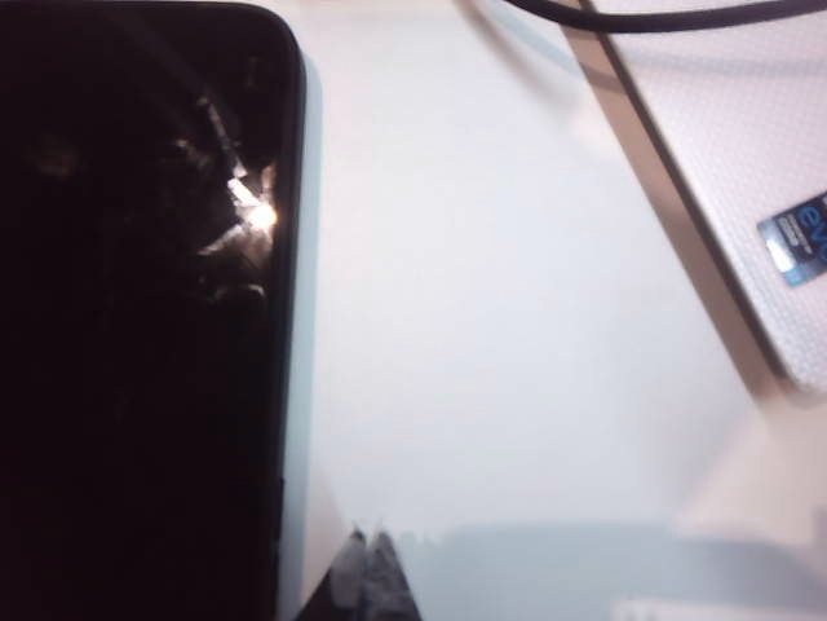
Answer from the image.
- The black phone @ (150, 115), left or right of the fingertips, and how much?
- left 48mm
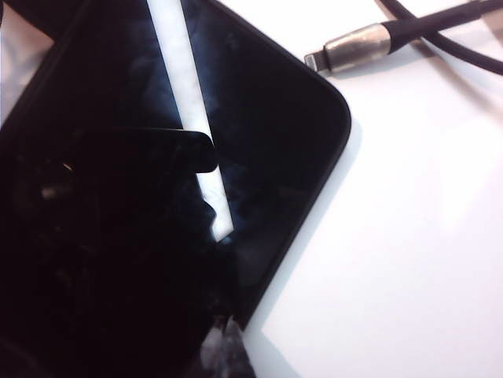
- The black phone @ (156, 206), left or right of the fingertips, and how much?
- left 22mm
